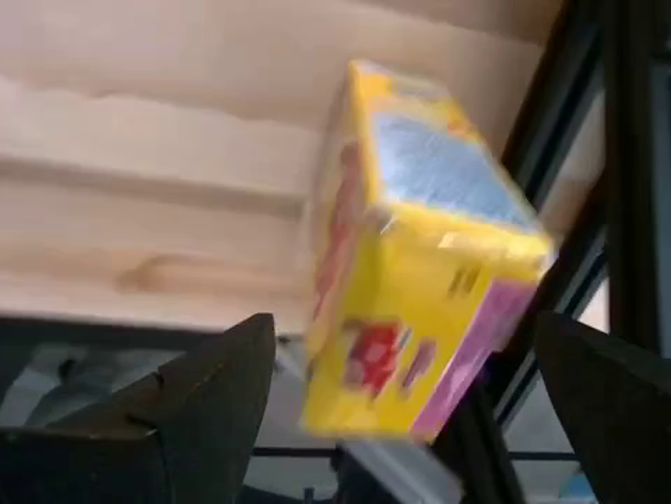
Prompt: Report the depth value at the point at [63, 34]. In centimeters, please. Use a full sentence.
Response: The range from the camera to the point at [63, 34] is 17.5 cm.

Prompt: Report the depth value at the point at [122, 129]. In centimeters, please. Use a full sentence.
Response: The range from the camera to the point at [122, 129] is 19.8 cm.

Prompt: Report the depth value at the point at [81, 45]. In centimeters, please. Use a full sentence.
Response: The range from the camera to the point at [81, 45] is 17.8 cm.

Prompt: Report the depth value at the point at [411, 304]. In centimeters, please. Use a full sentence.
Response: The range from the camera to the point at [411, 304] is 10.3 cm.

Prompt: Report the depth value at the point at [227, 396]. In centimeters, please. Use a full sentence.
Response: The range from the camera to the point at [227, 396] is 7.9 cm.

